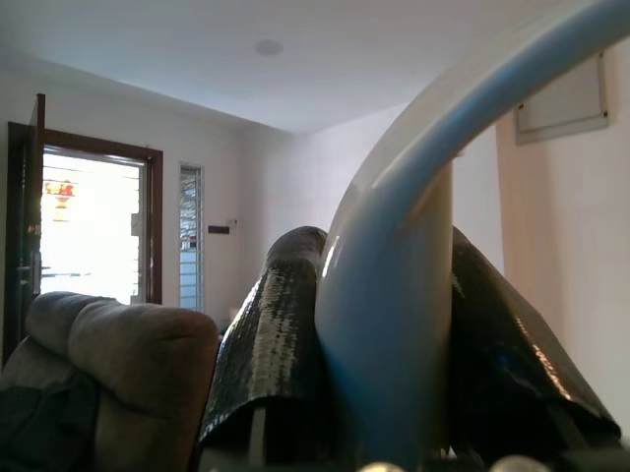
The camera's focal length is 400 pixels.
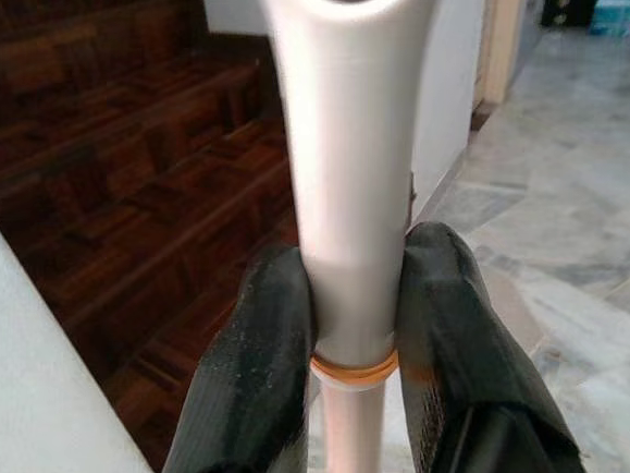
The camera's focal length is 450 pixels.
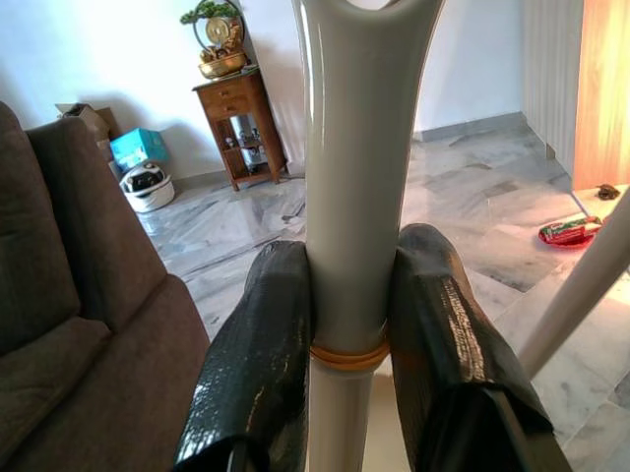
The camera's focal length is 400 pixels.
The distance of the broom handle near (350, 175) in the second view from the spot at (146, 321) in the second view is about 818 mm.
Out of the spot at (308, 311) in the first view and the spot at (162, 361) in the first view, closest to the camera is the spot at (308, 311) in the first view.
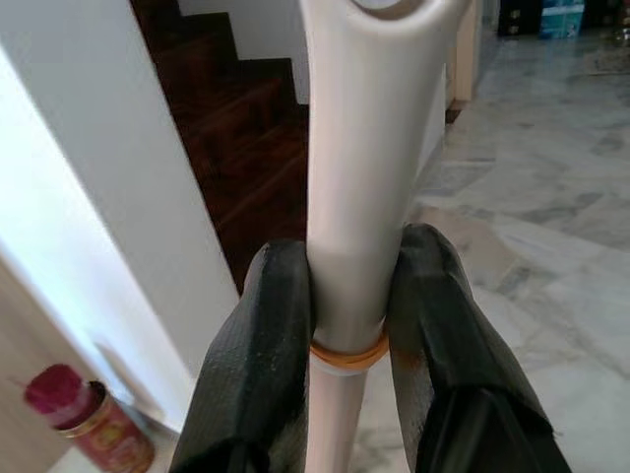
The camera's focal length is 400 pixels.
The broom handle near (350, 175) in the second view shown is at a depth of 70 mm.
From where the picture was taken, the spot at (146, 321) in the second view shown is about 809 mm away.
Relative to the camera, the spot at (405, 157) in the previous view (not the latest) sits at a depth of 77 mm.
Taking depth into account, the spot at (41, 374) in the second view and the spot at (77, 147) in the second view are 599 mm apart.
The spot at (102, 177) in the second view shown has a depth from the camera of 897 mm.
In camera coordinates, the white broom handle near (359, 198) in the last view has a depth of 70 mm.
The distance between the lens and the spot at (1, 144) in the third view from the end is 824 mm.
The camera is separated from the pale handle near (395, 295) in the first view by 57 mm.
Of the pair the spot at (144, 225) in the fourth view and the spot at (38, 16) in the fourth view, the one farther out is the spot at (144, 225) in the fourth view.
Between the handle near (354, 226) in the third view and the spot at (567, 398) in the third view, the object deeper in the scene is the spot at (567, 398) in the third view.
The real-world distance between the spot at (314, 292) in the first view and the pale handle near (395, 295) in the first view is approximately 14 mm.
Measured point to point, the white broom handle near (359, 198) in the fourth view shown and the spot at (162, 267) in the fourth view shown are 499 mm apart.
